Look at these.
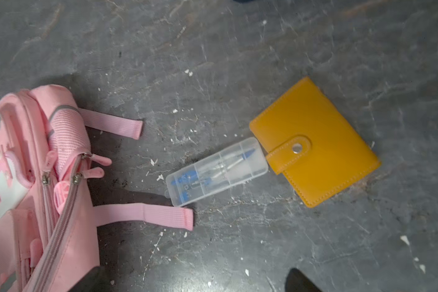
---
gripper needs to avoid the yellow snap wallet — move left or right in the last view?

left

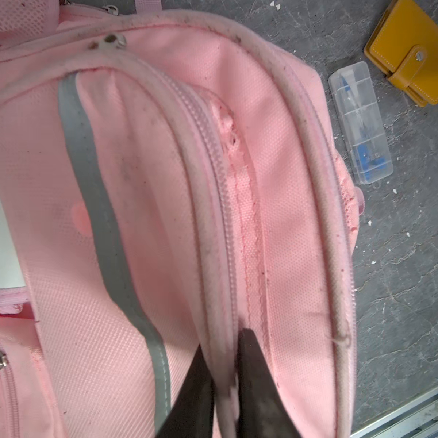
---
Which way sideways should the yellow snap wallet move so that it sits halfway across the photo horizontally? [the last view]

left

